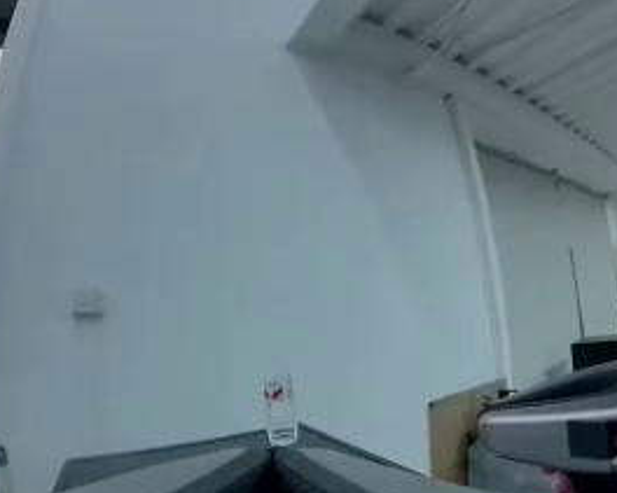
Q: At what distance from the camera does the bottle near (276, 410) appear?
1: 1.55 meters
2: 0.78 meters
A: 2
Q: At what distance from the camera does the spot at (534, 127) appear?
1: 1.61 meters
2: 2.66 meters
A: 2
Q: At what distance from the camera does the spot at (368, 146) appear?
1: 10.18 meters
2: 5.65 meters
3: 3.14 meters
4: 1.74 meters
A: 4
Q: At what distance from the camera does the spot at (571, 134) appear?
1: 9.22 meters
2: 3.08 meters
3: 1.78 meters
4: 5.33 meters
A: 2
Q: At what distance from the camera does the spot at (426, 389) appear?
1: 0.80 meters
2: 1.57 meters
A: 2
